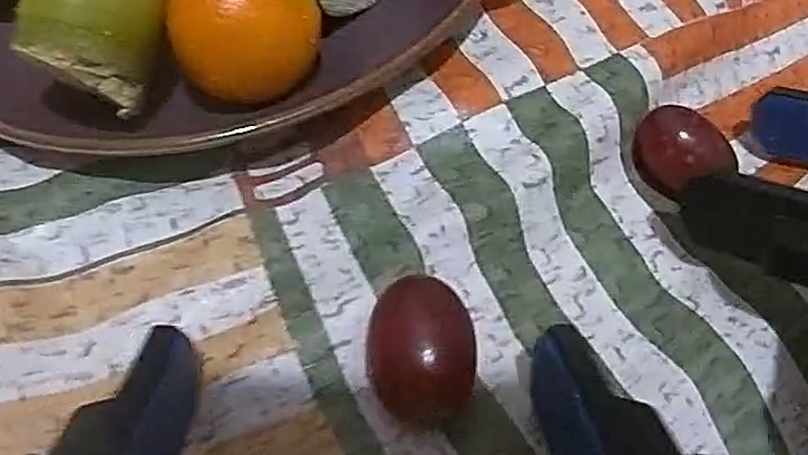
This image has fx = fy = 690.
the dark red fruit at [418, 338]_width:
2 centimeters
